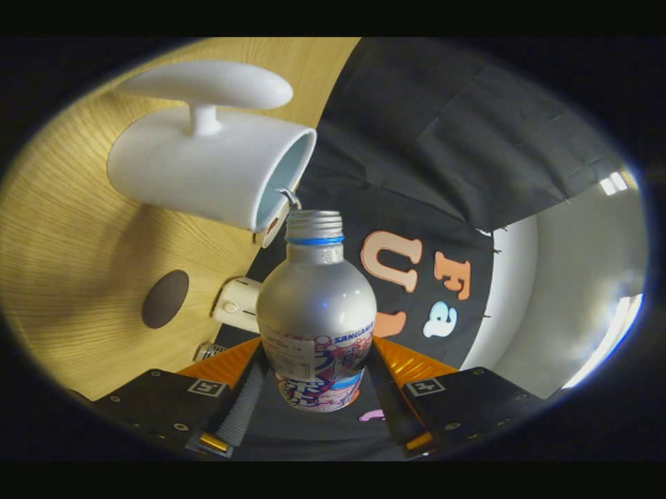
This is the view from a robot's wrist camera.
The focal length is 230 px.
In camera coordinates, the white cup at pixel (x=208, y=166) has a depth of 3.1 inches.
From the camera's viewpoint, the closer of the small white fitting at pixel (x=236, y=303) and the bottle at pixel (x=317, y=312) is the bottle.
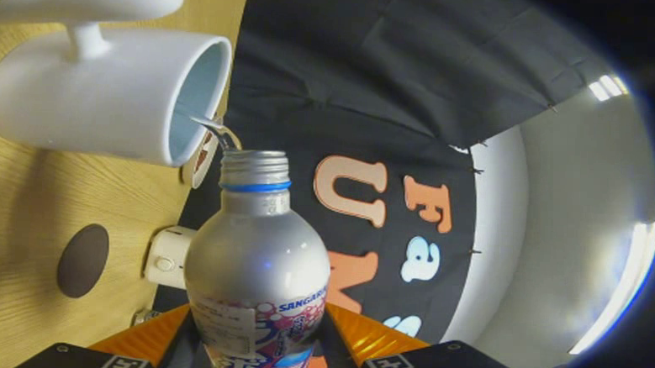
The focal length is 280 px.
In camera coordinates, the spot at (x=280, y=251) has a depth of 3.7 inches.
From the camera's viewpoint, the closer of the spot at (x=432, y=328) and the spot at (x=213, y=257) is the spot at (x=213, y=257).
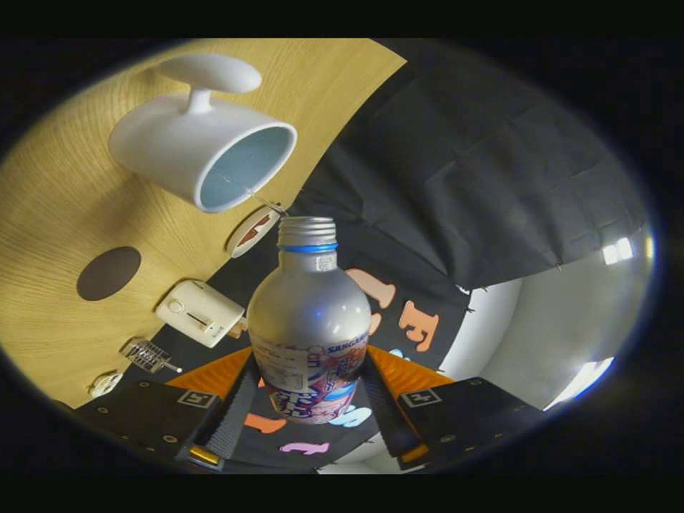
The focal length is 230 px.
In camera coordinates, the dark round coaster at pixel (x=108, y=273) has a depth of 6.4 inches.
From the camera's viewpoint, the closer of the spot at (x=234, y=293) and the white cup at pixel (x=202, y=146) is the white cup at pixel (x=202, y=146).
